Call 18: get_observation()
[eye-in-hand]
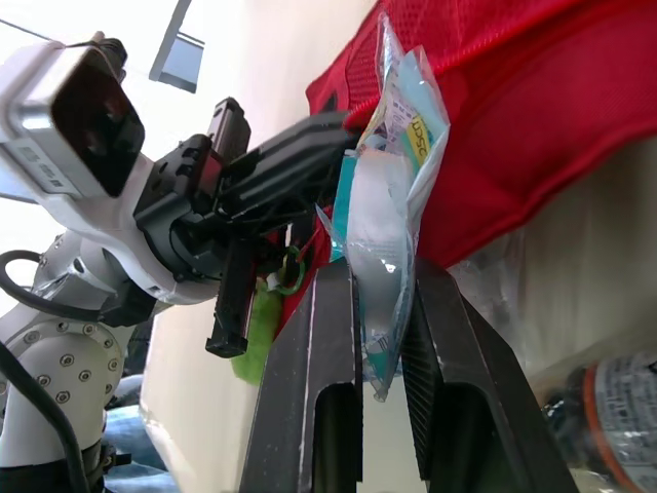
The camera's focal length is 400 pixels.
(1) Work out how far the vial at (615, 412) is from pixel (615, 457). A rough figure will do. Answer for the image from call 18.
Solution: 1 centimeter
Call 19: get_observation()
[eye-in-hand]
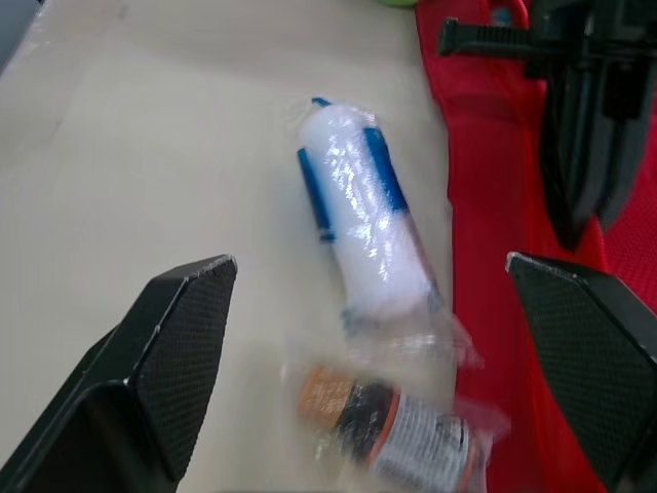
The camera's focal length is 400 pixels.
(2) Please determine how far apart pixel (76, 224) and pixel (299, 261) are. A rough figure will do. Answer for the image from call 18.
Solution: 9 centimeters
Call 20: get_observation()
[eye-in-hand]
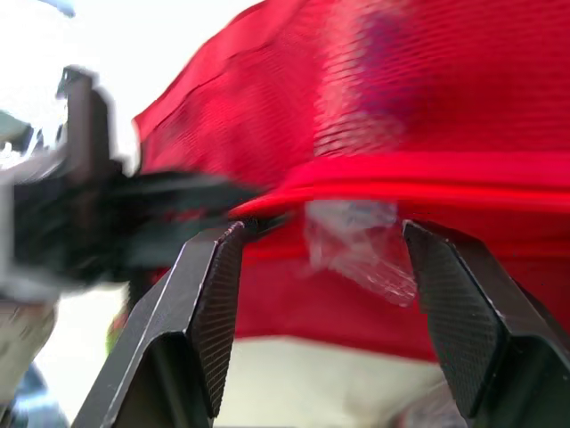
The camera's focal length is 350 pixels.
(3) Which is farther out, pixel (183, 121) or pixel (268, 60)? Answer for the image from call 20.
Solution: pixel (183, 121)
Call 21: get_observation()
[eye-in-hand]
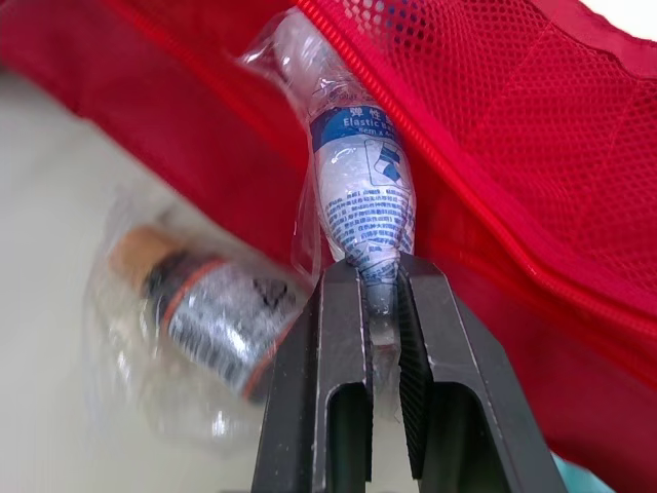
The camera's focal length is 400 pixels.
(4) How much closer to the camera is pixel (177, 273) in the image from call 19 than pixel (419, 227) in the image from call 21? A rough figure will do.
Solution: 4 centimeters
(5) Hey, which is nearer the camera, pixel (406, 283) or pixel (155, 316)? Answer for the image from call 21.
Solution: pixel (406, 283)
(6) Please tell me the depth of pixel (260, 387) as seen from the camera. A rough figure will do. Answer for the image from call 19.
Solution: 14 centimeters
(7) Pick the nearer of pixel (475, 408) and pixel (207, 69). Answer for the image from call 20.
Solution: pixel (475, 408)
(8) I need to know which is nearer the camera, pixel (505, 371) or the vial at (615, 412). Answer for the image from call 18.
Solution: pixel (505, 371)
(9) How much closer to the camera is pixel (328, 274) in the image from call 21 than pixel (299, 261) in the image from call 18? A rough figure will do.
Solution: 11 centimeters
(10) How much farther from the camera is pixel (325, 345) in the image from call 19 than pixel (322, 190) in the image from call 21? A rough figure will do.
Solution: 5 centimeters
